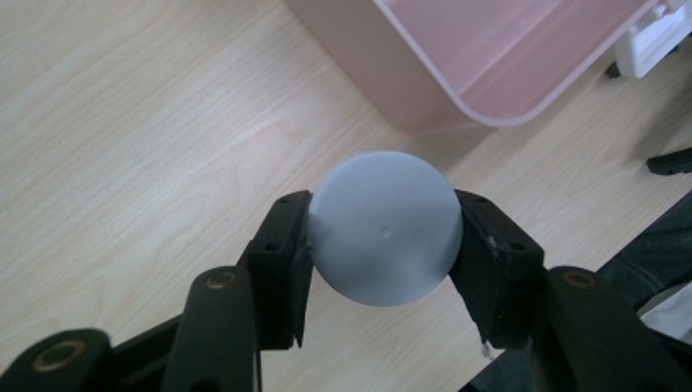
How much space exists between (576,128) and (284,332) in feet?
0.964

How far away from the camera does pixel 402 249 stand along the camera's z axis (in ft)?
0.297

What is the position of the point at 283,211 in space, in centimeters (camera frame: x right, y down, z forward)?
(-1.6, 0.4, 9.2)

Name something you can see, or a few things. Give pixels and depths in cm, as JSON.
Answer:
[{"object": "round grey cup", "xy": [385, 226], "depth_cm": 9.0}]

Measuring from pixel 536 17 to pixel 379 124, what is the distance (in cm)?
14.5

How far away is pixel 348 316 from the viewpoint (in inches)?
10.84

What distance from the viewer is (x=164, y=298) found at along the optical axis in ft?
0.843

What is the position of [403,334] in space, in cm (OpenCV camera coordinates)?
(4.6, 11.0, 28.3)

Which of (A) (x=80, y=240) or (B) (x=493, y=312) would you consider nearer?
(B) (x=493, y=312)

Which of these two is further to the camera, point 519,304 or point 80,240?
point 80,240

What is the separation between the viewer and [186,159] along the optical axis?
0.248 m

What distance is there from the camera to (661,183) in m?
0.294

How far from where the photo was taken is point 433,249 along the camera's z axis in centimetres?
9.1

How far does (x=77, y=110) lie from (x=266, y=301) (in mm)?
243

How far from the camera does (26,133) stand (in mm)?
234

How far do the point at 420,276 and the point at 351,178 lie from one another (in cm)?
3.1

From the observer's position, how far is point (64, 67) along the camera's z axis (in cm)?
23.2
